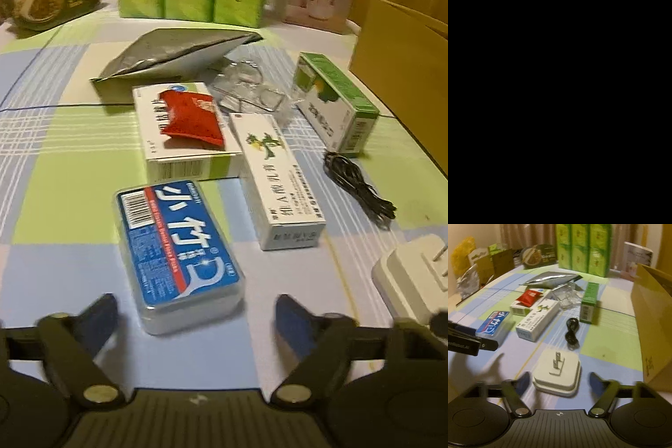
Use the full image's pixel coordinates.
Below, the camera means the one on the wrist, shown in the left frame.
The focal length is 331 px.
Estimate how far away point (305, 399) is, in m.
0.058
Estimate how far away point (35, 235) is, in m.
0.203
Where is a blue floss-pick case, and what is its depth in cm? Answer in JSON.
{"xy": [178, 247], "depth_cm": 16.5}
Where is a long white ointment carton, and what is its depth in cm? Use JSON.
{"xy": [279, 182], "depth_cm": 21.5}
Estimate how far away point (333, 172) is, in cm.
26.0
